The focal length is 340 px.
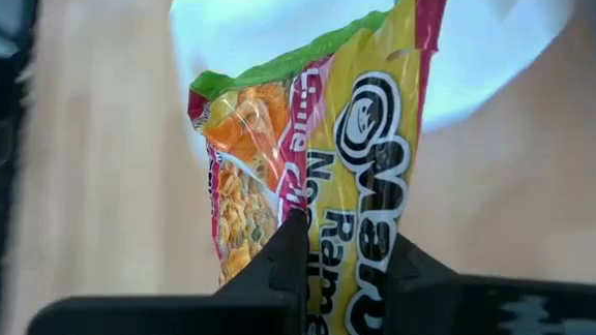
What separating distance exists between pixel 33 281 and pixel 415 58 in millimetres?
393

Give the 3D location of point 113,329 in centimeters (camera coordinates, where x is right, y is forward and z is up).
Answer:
(-2.0, 3.5, -1.8)

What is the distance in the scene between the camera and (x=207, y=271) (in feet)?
0.87

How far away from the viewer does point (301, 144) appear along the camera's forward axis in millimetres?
102

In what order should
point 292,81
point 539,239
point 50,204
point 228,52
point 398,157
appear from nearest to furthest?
1. point 398,157
2. point 292,81
3. point 539,239
4. point 228,52
5. point 50,204

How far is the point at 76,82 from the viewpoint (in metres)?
0.35

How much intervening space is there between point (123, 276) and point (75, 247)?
0.07 meters

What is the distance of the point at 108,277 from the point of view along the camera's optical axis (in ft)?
0.95

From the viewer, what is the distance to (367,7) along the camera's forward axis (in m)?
0.26

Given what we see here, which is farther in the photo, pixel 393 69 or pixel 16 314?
pixel 16 314

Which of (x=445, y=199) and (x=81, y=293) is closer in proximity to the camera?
(x=445, y=199)

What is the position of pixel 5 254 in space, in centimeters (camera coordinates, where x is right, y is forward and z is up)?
(-30.1, 33.0, -9.0)

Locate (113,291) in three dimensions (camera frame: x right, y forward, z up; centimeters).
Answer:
(-16.2, 28.5, -10.8)

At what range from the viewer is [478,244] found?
8.50 inches

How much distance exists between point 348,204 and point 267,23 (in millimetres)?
233

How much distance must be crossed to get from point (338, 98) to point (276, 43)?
8.20 inches

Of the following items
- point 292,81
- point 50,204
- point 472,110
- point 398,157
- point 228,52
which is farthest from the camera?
point 50,204

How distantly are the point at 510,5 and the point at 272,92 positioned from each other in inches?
8.40

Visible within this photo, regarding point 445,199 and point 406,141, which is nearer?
point 406,141

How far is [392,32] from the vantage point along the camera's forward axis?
0.08 metres

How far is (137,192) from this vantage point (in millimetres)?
297

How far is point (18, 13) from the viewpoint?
1.281 feet

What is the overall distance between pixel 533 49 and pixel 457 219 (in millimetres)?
125
